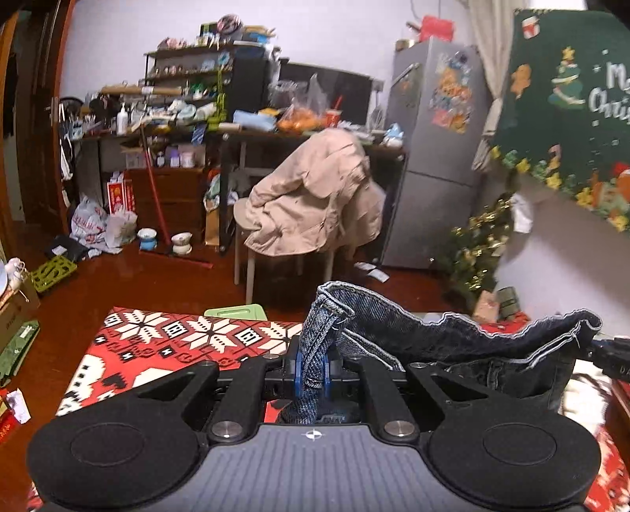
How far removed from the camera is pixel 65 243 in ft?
4.323

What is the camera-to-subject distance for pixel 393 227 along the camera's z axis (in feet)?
5.109

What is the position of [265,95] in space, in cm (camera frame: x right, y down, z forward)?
(-25.6, -95.3, 133.8)

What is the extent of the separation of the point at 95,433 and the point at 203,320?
43.1 cm

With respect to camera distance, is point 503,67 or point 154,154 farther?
point 154,154

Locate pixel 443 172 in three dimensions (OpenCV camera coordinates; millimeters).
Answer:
(686, -543, 1384)

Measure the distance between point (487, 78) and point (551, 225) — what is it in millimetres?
786

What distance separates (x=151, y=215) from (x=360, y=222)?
1.246 metres

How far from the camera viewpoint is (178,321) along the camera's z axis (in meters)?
0.440

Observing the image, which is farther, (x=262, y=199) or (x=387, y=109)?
(x=387, y=109)

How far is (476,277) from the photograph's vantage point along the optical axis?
1385 mm

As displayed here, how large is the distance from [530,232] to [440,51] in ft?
3.300

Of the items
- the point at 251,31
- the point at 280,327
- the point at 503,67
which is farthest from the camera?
the point at 251,31

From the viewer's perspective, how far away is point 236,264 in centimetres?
133.8

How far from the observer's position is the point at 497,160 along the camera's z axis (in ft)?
3.754

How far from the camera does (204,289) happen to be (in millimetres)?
1326

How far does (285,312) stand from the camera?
4.189 feet

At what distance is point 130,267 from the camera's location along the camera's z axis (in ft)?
4.533

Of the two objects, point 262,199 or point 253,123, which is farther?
point 253,123

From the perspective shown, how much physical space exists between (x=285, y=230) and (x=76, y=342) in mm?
973

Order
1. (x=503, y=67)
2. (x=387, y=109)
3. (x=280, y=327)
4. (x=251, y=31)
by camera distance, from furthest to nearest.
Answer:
(x=387, y=109) > (x=251, y=31) > (x=503, y=67) > (x=280, y=327)

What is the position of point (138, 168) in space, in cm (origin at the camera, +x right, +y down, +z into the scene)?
(-103.4, -62.7, 142.1)

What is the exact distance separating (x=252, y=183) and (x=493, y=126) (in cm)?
135.5
